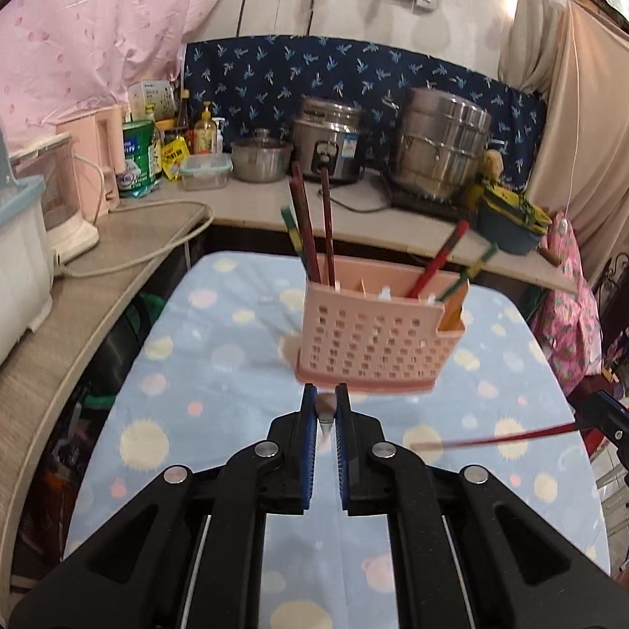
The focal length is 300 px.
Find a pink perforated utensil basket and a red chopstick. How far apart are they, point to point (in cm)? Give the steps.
Pink perforated utensil basket: at (374, 343), depth ≈ 31.1 cm
Red chopstick: at (463, 226), depth ≈ 29.1 cm
Offset across the image ≈ 16.1 cm
Depth offset = 31.1 - 29.1 = 2.0 cm
Straight-line distance = √(offset across the image² + depth offset²) = √(16.1² + 2.0²) = 16.2 cm
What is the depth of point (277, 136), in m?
1.014
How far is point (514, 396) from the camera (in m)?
0.377
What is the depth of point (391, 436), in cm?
31.7
